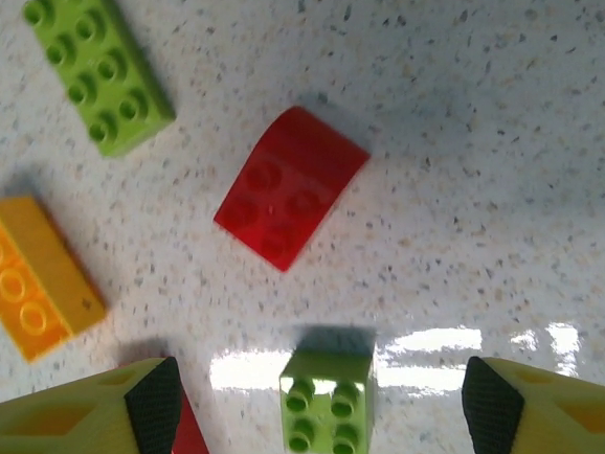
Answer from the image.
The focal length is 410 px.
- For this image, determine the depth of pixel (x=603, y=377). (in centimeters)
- ~13.5 centimeters
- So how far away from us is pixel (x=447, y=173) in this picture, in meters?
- ~0.136 meters
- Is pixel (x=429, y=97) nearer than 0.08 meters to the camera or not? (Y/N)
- N
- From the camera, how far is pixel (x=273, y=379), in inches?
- ~6.7 inches
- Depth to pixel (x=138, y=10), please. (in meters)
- ~0.154 meters
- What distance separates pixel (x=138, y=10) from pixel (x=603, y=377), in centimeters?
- ~21.2 centimeters
